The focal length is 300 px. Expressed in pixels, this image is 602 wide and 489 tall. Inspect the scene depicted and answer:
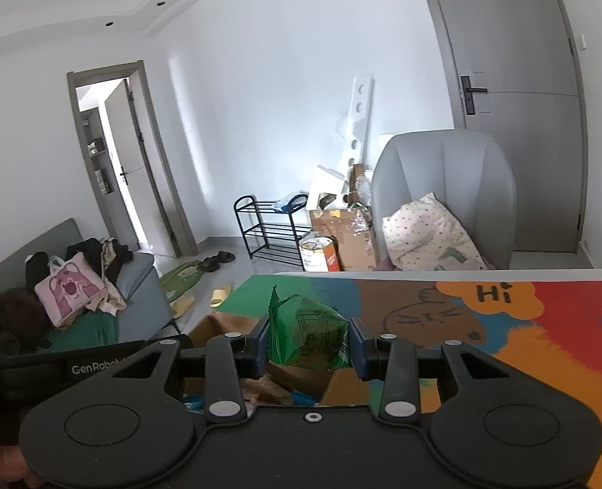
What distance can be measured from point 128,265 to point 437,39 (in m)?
2.196

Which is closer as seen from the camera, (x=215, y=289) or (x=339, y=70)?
(x=339, y=70)

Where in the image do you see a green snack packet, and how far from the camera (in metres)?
(307, 333), 0.126 metres

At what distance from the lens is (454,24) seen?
119.5cm

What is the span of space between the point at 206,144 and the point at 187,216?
0.768m

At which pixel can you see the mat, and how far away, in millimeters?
(505,326), 294 millimeters

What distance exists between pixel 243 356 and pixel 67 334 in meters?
1.666

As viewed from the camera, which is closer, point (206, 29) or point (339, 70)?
point (339, 70)

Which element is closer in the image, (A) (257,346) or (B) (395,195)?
(A) (257,346)

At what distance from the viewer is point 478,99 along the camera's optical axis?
1.352m

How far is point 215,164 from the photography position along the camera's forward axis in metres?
2.537

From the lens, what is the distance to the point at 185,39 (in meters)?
2.065

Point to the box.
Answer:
(216, 326)

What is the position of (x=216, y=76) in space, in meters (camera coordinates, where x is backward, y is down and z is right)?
(-2.118, -1.378, -0.708)

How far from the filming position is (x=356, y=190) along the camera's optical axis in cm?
176.7

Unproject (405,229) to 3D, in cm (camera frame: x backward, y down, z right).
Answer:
(-84.4, -4.4, 30.5)

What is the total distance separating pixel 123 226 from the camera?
3.461 m

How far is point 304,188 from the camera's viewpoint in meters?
2.204

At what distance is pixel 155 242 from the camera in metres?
3.147

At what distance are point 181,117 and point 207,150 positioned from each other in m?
0.462

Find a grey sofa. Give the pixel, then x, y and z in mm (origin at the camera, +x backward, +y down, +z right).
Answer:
[143,300], at (-1481, 303, -879)
